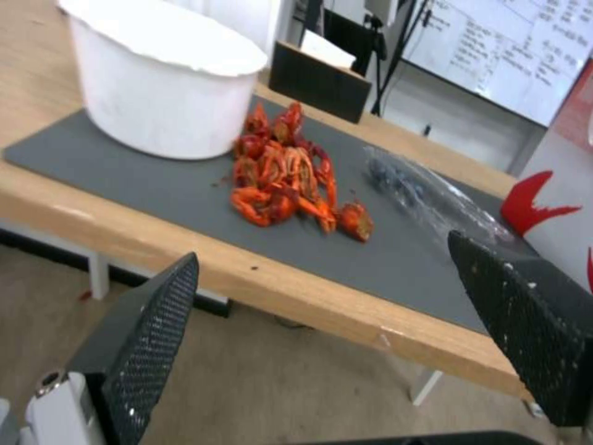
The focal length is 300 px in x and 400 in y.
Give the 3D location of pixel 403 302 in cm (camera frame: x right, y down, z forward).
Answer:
(10.7, 5.8, 29.9)

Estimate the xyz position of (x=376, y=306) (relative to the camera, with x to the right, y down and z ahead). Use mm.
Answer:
(76, 58, 285)

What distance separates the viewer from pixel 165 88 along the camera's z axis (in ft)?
0.96

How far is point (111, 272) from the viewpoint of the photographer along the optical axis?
1130 mm

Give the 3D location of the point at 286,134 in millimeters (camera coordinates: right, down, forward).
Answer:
(-14, -103, 451)

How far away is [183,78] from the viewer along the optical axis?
0.957 ft

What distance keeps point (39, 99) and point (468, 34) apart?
2.72 m

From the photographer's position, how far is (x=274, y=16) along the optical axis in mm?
735

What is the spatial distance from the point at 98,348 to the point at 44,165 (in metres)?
0.27

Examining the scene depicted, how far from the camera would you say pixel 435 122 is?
283.7 centimetres

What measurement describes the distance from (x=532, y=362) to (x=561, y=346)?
0.034ft

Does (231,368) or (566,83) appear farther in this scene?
(566,83)

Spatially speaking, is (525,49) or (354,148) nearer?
(354,148)

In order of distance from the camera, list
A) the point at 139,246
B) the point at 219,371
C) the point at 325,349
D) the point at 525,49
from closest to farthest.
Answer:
the point at 139,246, the point at 219,371, the point at 325,349, the point at 525,49

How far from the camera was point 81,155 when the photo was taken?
29.6cm

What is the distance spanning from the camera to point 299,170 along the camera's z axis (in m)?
0.37

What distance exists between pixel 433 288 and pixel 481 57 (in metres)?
2.62

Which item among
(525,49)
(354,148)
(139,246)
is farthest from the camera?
(525,49)

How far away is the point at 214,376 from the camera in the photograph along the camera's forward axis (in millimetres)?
1034

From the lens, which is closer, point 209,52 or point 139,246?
point 139,246

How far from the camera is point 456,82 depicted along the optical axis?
2.44m

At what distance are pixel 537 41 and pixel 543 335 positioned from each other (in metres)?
3.06

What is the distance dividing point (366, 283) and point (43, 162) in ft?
1.03
